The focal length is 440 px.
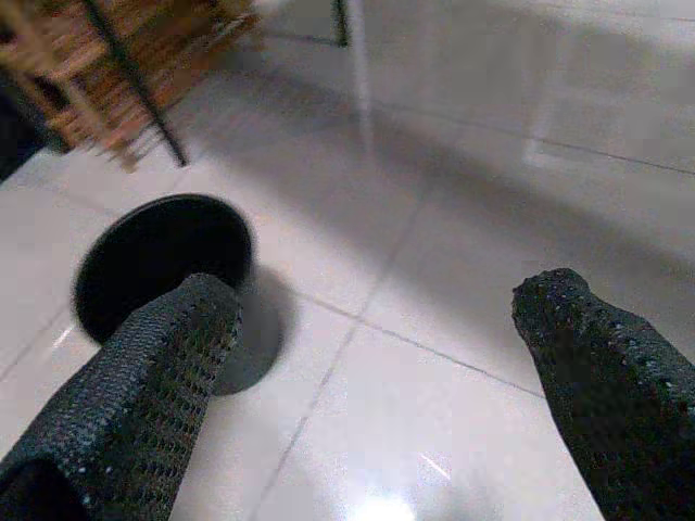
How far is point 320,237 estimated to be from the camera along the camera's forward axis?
86.4 cm

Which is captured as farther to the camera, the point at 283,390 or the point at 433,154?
the point at 433,154

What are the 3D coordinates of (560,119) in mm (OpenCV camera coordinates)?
(457, -286, 928)

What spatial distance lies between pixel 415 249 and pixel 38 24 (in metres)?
0.845

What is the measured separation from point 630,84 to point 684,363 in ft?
3.699

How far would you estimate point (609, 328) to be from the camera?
0.236 feet

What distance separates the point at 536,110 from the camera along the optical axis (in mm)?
952

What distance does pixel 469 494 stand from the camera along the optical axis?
594mm

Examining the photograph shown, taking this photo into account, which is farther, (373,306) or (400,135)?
(400,135)

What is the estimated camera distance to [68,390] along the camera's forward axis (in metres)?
0.060

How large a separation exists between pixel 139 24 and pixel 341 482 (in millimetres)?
955

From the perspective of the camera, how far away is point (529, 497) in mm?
578

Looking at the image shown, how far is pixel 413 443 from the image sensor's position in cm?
64.2

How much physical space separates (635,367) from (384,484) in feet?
2.082

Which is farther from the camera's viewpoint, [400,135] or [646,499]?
[400,135]

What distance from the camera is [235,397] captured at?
0.724 meters

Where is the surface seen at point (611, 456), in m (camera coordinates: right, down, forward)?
(0.043, 0.032, 0.070)

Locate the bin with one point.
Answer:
(164, 262)
